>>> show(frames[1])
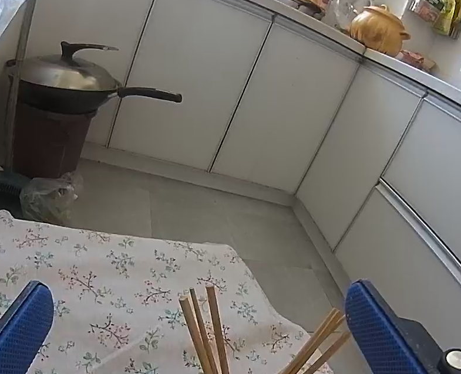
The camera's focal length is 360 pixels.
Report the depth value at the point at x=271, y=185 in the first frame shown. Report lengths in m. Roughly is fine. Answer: It's roughly 1.5 meters from the lens.
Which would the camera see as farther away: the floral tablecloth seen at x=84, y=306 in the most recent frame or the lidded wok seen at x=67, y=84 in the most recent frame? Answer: The lidded wok is the more distant one.
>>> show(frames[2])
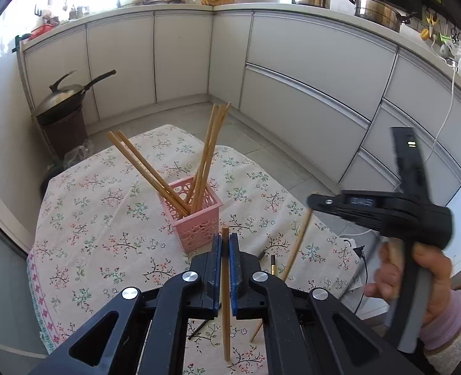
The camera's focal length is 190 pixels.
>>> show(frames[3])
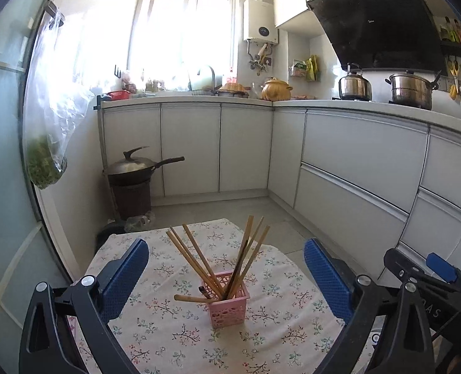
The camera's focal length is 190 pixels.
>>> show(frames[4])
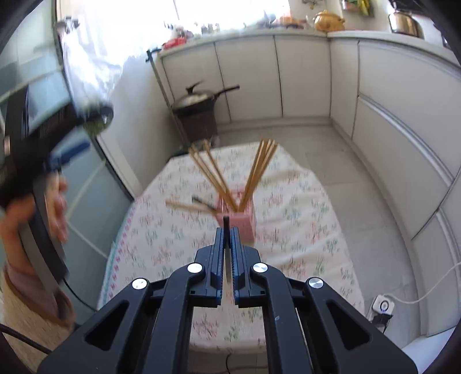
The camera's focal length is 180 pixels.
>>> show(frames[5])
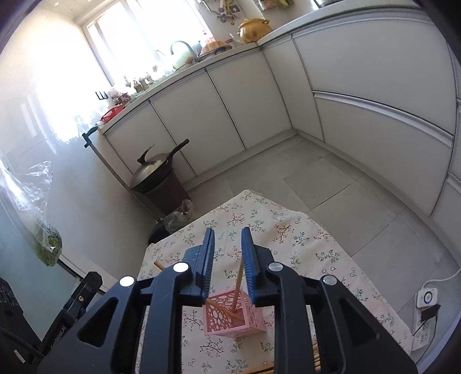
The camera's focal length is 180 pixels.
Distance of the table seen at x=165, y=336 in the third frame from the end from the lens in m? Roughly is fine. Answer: Estimated at 0.3 meters.
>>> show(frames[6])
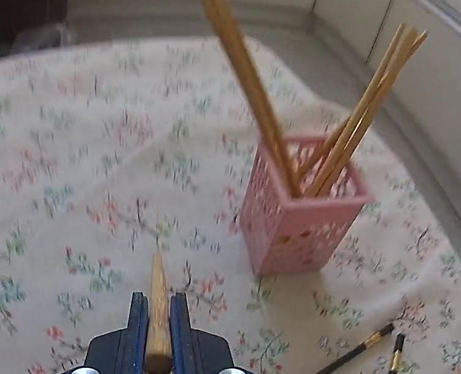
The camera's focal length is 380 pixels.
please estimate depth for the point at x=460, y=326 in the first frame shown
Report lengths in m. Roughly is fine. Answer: Roughly 0.7 meters.
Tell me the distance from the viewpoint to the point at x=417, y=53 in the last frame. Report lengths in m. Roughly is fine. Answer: About 0.9 meters.
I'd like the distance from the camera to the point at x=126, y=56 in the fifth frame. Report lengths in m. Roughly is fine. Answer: The camera is 1.2 meters from the point at x=126, y=56 in the fifth frame.
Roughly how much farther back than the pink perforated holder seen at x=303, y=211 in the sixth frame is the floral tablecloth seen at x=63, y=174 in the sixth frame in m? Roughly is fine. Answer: The gap is 0.1 meters.
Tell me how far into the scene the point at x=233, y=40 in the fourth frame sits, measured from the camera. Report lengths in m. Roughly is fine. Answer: Estimated at 0.9 meters.
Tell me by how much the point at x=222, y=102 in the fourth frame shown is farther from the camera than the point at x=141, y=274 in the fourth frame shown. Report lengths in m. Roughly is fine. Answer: Estimated 0.8 meters.
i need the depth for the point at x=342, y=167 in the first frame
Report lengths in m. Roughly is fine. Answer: About 1.3 meters from the camera.
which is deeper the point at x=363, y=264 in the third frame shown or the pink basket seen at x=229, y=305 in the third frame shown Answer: Probably the point at x=363, y=264 in the third frame shown.
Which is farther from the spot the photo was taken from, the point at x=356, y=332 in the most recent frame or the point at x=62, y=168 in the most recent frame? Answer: Farther: the point at x=62, y=168 in the most recent frame
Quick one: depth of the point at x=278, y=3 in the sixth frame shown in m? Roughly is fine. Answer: Somewhere near 1.3 meters.
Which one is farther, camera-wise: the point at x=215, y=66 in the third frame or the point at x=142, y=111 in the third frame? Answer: The farther one is the point at x=215, y=66 in the third frame.
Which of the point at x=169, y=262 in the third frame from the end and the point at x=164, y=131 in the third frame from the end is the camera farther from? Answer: I'd go with the point at x=164, y=131 in the third frame from the end.
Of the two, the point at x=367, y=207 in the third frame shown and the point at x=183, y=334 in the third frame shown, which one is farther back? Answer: The point at x=367, y=207 in the third frame shown.
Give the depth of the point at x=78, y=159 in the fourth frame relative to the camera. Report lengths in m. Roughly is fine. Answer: Looks like 0.4 meters.
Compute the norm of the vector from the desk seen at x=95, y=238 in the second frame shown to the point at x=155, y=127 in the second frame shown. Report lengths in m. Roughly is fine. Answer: Estimated: 1.0 meters.
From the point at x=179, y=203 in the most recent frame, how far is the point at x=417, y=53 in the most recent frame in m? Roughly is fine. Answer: I'd say 0.9 meters.
